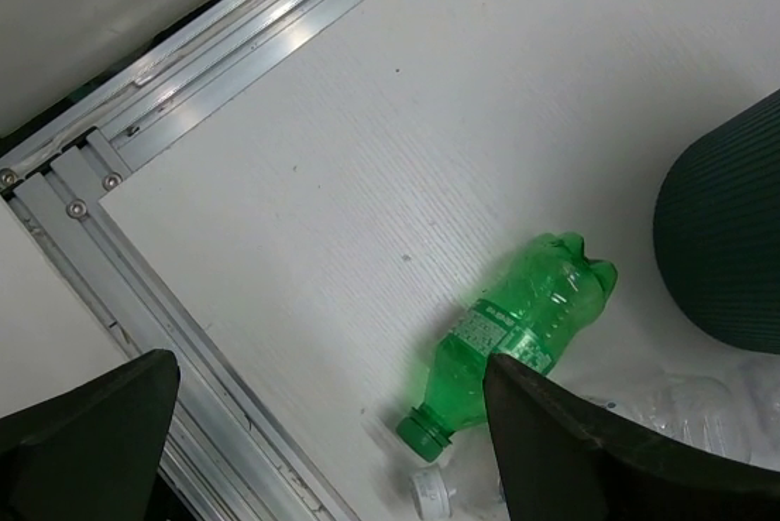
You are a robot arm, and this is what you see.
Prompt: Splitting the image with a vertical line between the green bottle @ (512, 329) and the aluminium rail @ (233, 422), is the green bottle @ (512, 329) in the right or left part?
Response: right

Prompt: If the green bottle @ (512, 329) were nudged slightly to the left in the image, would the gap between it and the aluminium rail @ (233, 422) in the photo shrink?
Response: yes

